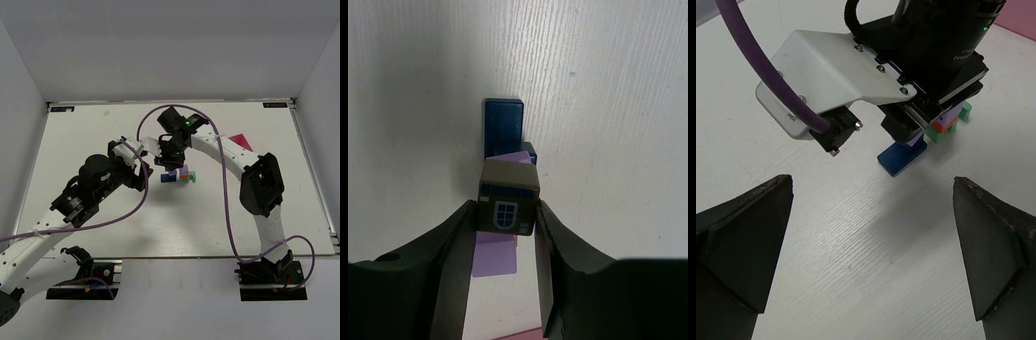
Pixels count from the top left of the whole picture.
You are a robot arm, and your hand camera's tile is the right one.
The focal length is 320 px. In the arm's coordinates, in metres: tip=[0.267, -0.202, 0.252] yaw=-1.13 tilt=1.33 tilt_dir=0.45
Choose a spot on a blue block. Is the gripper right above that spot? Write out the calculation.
Blue block: at (901, 156)
Spot straight below the gripper: (888, 253)
Error right in the image ≈ 0.017 m
Error up in the image ≈ 0.114 m
Image right, in the arm's axes = (cos(yaw), sin(yaw)) = (cos(-1.13), sin(-1.13)) = (0.427, -0.904)
Image up, in the arm's axes = (-sin(yaw), cos(yaw)) = (0.904, 0.427)
Move = error right × image right + error up × image up = 0.017 × (0.427, -0.904) + 0.114 × (0.904, 0.427) = (0.110, 0.033) m
Target = tip + move = (0.267, -0.202) + (0.110, 0.033) = (0.377, -0.169) m
Length of the move = √(0.110² + 0.033²) = 0.115 m
Lined up (within 0.02 m)? 0.115 ≥ 0.02, so no
